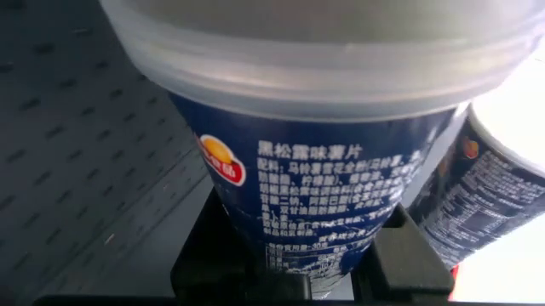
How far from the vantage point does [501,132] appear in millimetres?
133

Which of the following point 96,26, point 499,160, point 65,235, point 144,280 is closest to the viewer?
point 499,160

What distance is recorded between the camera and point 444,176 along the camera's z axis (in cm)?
16.9

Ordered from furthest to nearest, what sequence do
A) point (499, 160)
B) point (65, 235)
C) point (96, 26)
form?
point (65, 235), point (96, 26), point (499, 160)

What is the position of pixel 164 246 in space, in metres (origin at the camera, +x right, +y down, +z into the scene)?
(-0.116, 0.096, 0.296)

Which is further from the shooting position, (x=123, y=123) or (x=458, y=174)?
(x=123, y=123)

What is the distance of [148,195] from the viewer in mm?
281

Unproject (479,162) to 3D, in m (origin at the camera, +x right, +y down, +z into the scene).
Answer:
(0.106, 0.003, 0.142)

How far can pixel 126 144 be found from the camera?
23.3 centimetres

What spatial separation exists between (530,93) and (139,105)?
25.7 centimetres

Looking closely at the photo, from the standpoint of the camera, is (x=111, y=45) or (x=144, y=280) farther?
(x=144, y=280)

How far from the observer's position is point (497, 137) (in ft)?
0.430

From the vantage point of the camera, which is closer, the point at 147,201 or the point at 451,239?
the point at 451,239

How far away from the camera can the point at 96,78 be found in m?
0.189

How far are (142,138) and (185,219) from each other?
0.114 m

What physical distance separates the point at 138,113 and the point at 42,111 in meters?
0.069

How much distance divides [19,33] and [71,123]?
0.060 meters

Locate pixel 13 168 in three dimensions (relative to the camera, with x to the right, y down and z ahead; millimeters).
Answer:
(-160, 7, 169)

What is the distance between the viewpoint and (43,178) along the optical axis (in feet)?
0.615

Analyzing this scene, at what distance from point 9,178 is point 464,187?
0.271 m

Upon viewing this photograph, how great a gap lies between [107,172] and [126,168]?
17mm

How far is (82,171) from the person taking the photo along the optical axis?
209 mm

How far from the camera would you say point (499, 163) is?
0.437ft
